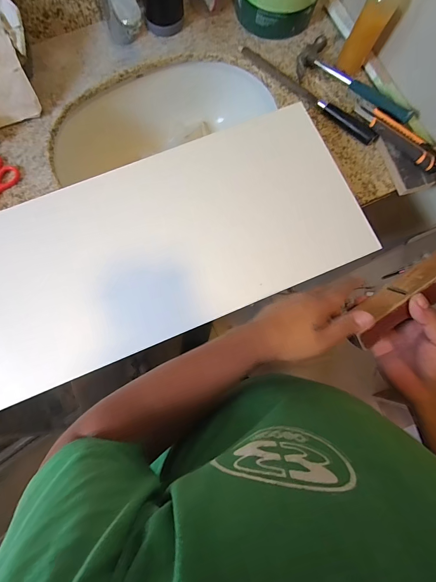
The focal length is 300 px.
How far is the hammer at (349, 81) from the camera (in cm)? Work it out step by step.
Opposite edges: (309, 44), (405, 124)
Physical span across the view ≈ 24.6 cm
Apparent span = √((405 - 309)² + (124 - 44)²) = 125 px
Depth = focal length · physical span / apparent span = 300 · 24.6 / 125 = 59.0 cm
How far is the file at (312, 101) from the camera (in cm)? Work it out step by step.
Opposite edges: (243, 47), (375, 141)
Physical span across the view ≈ 32.0 cm
Apparent span = √((375 - 243)² + (141 - 47)²) = 162 px
Depth = focal length · physical span / apparent span = 300 · 32.0 / 162 = 59.3 cm
